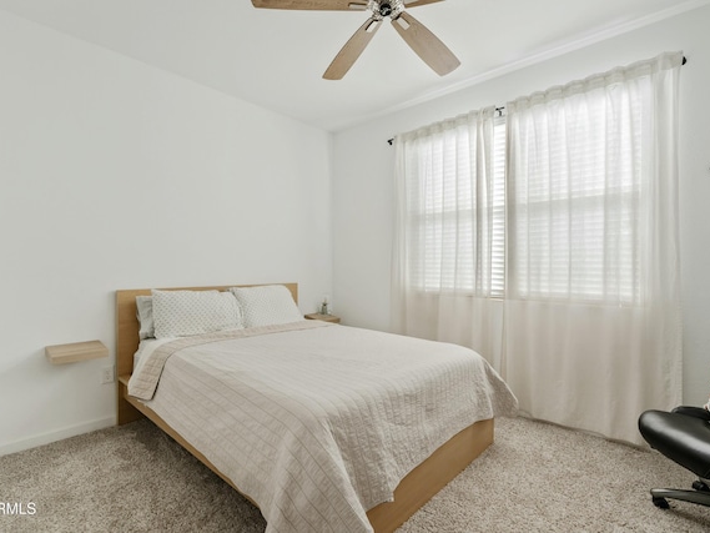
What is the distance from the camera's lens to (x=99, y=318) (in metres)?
2.51

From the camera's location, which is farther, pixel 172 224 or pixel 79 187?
pixel 172 224

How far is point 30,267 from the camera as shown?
222 cm

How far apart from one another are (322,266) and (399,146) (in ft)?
5.00

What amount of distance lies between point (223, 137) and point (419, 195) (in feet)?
6.01

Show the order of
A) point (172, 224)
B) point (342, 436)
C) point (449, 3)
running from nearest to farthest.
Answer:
point (342, 436), point (449, 3), point (172, 224)

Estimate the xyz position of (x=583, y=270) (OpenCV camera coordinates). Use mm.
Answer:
(1539, 25, 2505)

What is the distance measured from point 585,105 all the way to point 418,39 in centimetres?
132

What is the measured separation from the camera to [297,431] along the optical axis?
1.29 m

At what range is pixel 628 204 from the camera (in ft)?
7.68

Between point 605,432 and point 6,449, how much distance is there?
3.69 metres

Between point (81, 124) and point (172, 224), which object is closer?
point (81, 124)

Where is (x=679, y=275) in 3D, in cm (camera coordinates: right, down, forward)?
(191, 5, 220)

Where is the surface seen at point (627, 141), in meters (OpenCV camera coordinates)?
(1.72, -0.79, 2.35)

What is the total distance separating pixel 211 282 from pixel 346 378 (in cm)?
191

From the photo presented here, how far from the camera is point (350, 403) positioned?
1.44 m

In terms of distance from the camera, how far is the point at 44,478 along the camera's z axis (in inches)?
73.6

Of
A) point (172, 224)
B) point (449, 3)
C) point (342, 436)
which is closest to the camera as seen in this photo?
point (342, 436)

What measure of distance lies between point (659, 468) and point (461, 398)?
3.88 ft

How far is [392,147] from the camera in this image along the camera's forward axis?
3.64 m

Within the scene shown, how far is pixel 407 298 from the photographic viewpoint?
11.3 ft

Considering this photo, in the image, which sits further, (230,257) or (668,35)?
(230,257)

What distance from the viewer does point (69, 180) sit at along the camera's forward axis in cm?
237
